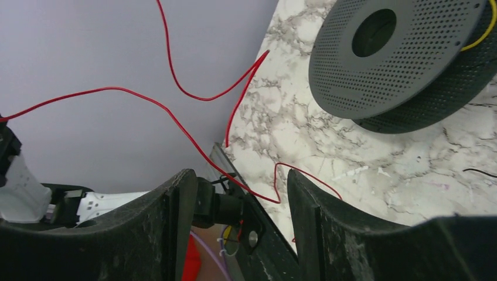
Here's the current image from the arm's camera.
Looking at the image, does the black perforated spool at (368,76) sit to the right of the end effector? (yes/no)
yes

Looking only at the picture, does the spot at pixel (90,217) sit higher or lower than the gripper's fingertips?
lower

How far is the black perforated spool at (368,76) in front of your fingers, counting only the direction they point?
14.6 cm

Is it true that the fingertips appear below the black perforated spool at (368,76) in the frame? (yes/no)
yes

